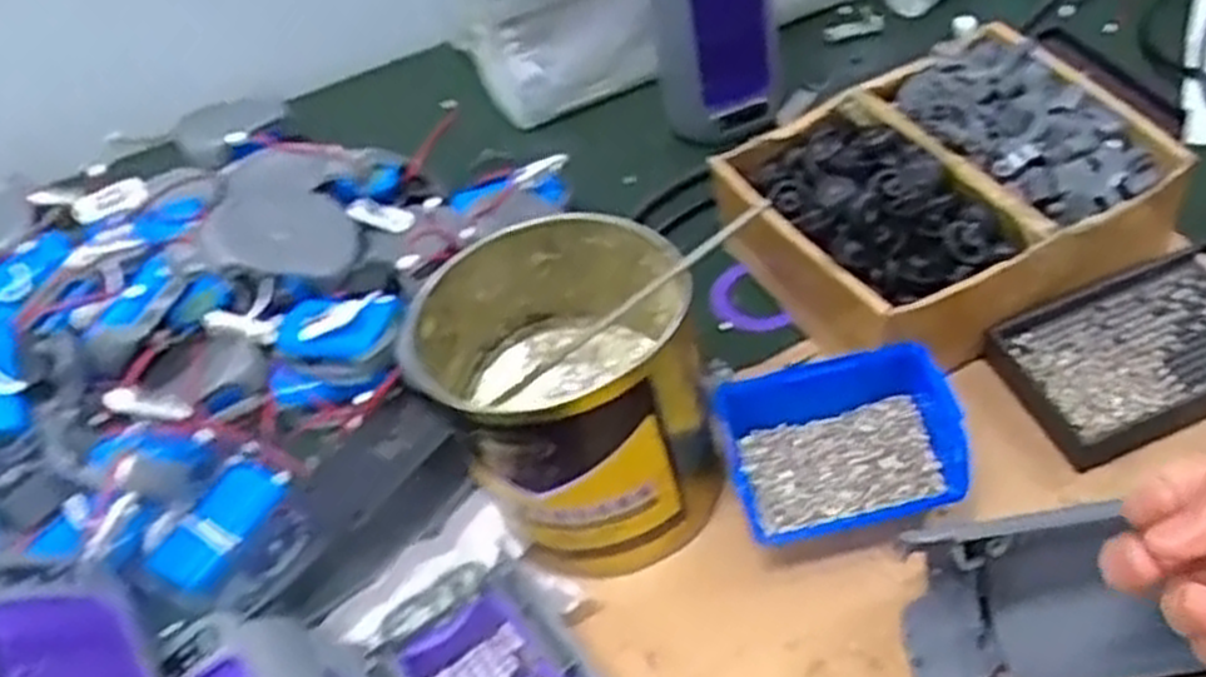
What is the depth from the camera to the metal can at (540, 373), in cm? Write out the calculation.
Opposite edges: (575, 211), (573, 576)
Actual size across the line of sight: about 17.3 cm
Apparent size = sqrt((575 - 573)^2 + (576 - 211)^2) = 365 px
Focal length: about 1010 px
Distance from the camera = focal length * actual size / apparent size = 1010 * 17.3 / 365 = 47.9 cm
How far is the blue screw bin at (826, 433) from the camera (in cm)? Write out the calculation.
Opposite edges: (727, 473), (963, 415)
Actual size across the line of sight: about 11.9 cm
Apparent size = sqrt((963 - 727)^2 + (473 - 415)^2) = 243 px
Distance from the camera = focal length * actual size / apparent size = 1010 * 11.9 / 243 = 49.5 cm
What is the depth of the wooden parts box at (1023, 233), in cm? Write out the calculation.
Opposite edges: (772, 297), (1137, 113)
Actual size across the line of sight: about 23.1 cm
Apparent size = sqrt((1137 - 772)^2 + (297 - 113)^2) = 409 px
Distance from the camera = focal length * actual size / apparent size = 1010 * 23.1 / 409 = 57.0 cm
